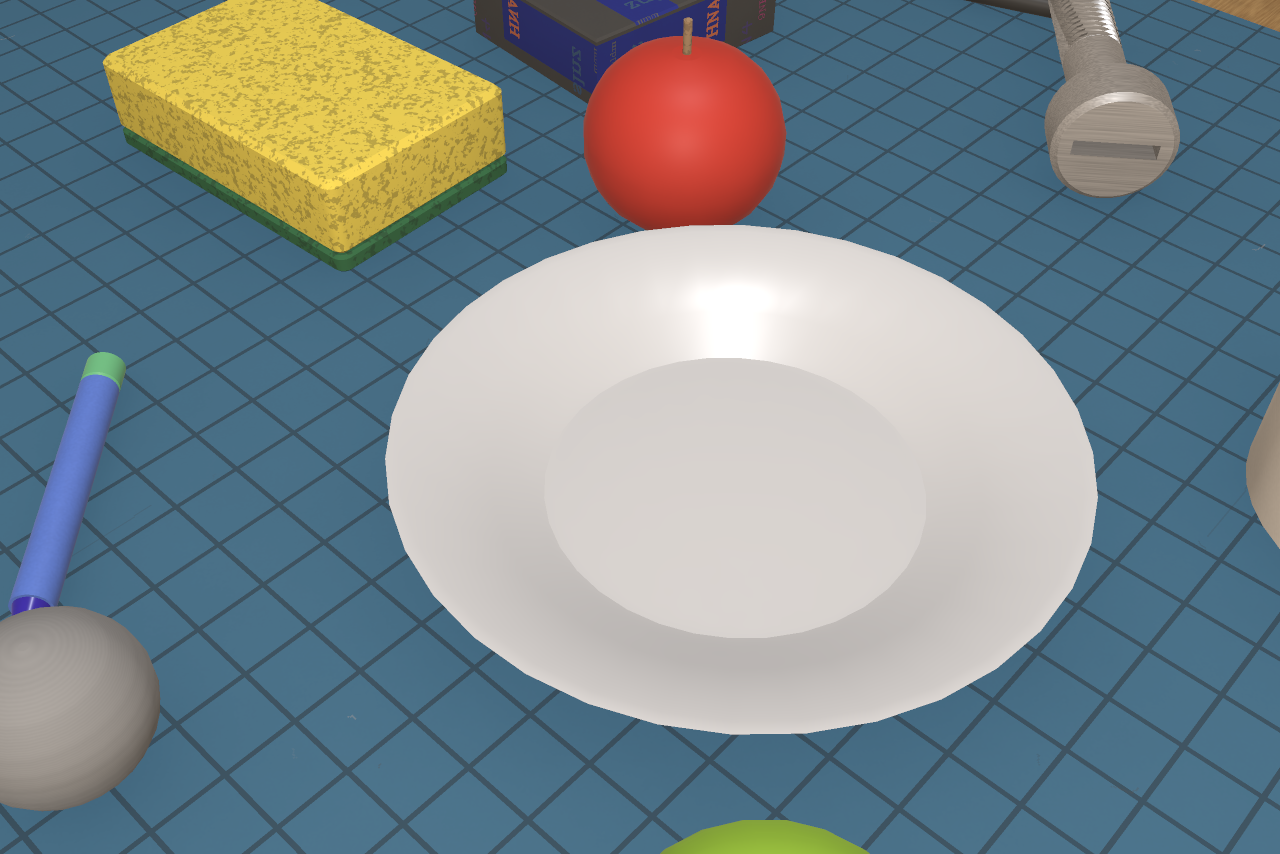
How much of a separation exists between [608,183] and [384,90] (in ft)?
0.259

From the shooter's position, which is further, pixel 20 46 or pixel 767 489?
pixel 20 46

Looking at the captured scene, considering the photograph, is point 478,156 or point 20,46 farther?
point 20,46

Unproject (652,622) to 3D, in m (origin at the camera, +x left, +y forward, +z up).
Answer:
(-0.003, 0.308, -0.044)

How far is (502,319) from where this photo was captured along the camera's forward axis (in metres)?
0.361

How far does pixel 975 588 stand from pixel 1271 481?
0.085 m

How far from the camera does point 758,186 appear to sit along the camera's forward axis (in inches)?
15.50

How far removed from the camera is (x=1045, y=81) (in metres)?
0.484

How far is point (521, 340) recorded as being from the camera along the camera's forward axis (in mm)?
360

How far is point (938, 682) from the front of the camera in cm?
27.7

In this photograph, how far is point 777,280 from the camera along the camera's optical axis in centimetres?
37.9

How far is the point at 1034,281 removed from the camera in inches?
15.88

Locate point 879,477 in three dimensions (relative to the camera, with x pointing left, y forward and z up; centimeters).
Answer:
(-5.9, 34.1, -1.3)

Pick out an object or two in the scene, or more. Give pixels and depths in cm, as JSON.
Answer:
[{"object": "sponge", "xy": [310, 122], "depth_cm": 40.4}, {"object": "bolt", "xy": [1105, 108], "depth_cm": 40.9}]

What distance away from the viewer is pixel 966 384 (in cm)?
35.1

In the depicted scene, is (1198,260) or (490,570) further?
(1198,260)

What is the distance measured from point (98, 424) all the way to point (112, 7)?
240mm

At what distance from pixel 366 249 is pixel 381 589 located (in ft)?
0.412
